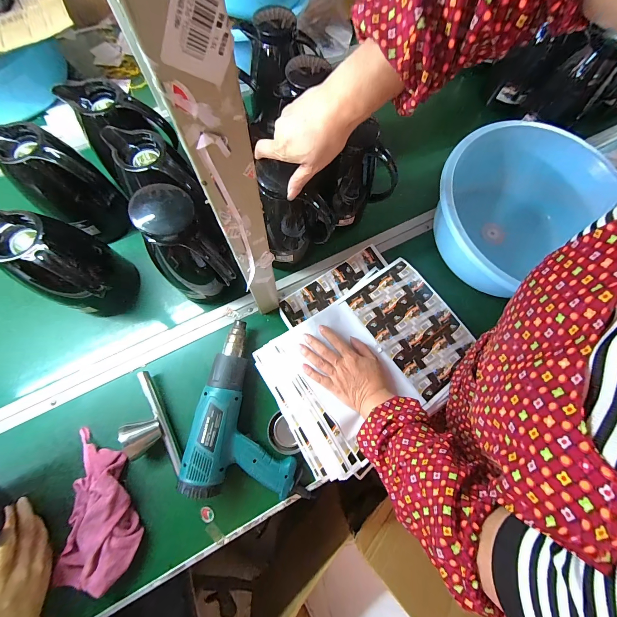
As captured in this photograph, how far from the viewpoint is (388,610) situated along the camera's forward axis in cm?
89.8

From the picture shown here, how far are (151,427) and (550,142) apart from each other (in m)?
0.952

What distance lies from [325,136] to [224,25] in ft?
0.726

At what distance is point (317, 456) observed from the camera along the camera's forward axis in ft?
1.533

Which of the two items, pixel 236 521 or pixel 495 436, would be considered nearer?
pixel 495 436

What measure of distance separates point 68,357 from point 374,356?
1.894 feet

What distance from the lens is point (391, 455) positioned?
14.19 inches

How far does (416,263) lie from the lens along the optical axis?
0.618 metres

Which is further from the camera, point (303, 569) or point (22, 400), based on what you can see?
point (303, 569)

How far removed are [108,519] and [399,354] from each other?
0.547 metres

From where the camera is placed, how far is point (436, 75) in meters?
0.265

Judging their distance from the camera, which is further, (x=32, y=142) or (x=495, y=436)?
(x=32, y=142)

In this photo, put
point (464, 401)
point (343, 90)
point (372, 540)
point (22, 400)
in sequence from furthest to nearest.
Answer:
1. point (372, 540)
2. point (22, 400)
3. point (464, 401)
4. point (343, 90)

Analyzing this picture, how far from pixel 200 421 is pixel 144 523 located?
0.210 metres

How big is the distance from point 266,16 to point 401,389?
744 mm

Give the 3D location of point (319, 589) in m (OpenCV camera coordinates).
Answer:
(0.036, 0.923, 0.899)

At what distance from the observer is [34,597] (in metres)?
0.398

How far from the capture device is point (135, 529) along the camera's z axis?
17.30 inches

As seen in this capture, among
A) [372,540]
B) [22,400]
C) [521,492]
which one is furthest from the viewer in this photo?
[372,540]

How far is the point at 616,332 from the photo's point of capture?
191 millimetres

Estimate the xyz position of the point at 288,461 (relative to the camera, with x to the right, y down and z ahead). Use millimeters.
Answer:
(-34, 262, 469)

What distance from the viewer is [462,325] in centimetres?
55.5

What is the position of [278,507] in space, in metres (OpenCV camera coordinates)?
(-0.051, 0.343, 0.472)
